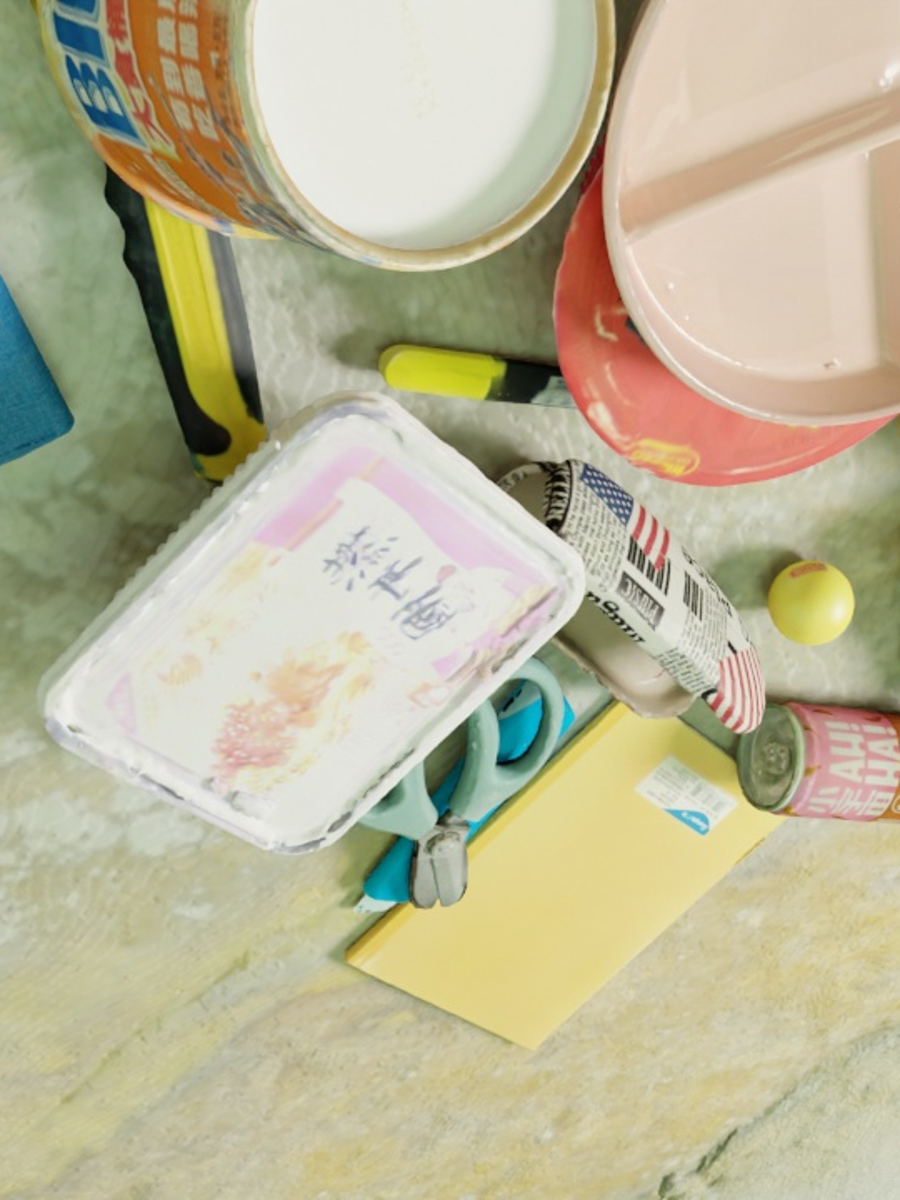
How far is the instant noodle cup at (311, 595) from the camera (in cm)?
57.7
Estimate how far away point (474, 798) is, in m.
0.723
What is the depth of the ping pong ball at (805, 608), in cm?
72.2
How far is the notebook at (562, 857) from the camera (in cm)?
79.5
